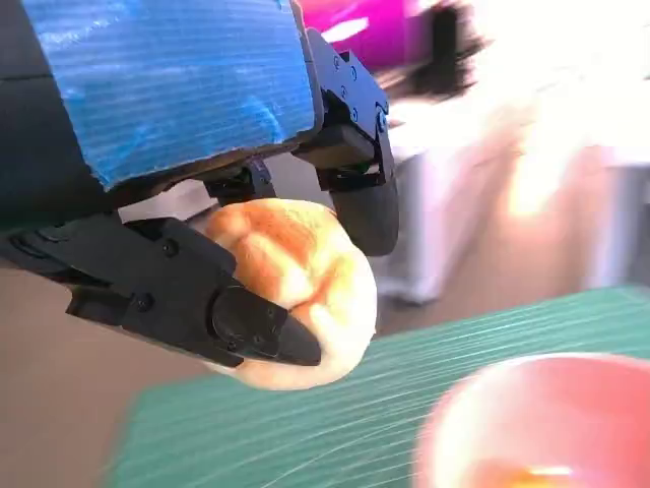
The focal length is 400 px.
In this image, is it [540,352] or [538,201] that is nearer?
[540,352]

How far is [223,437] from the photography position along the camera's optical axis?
1.161 feet

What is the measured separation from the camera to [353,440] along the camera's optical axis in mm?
336

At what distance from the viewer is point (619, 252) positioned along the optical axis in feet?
3.013

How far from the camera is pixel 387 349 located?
0.437 meters

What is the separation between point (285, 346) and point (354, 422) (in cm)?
27.3

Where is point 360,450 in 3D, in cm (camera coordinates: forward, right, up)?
(32.6, 3.0, -16.8)

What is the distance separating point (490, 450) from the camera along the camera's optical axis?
25.6 cm

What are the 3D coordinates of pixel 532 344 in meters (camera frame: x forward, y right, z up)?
(0.412, 0.218, -0.102)

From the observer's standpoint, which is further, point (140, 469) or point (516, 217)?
point (516, 217)

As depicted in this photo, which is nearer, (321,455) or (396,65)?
(321,455)

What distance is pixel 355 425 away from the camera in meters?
0.350

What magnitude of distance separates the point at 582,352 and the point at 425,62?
1.323m

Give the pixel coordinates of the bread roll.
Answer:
[294, 295]

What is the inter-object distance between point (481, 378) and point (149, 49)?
0.266 m

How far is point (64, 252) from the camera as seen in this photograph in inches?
2.57

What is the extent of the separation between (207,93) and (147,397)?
1.410 feet

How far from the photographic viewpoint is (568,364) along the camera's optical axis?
10.32 inches
